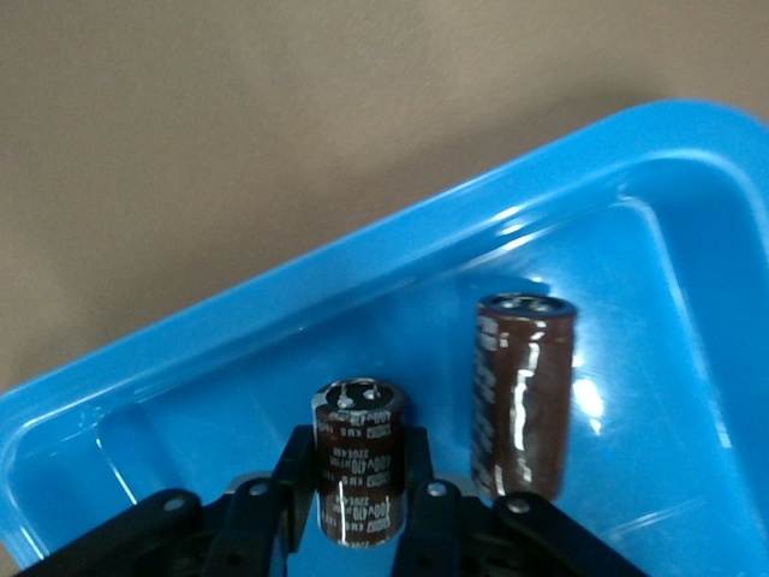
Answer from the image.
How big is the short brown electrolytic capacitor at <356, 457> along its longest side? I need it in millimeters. It comes to about 50 millimeters.
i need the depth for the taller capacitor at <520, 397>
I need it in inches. I'd say 5.2 inches.
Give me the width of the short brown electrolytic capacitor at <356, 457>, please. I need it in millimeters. The short brown electrolytic capacitor at <356, 457>: about 27 millimeters.
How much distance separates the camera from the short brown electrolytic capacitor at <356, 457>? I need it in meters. It's about 0.134 meters away.
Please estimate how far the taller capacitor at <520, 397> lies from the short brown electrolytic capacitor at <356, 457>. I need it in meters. Best guess: 0.050 meters.
